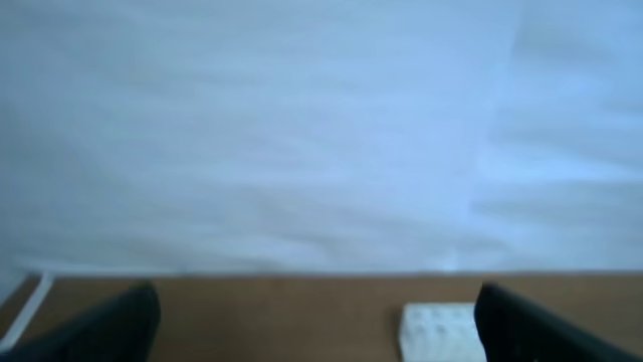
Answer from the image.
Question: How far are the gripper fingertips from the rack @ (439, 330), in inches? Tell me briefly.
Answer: Distance from the fingertips to the rack @ (439, 330): 16.9 inches.

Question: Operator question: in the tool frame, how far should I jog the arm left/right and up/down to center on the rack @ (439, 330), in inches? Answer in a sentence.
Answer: Move the gripper 6.2 inches right and 12.3 inches down.

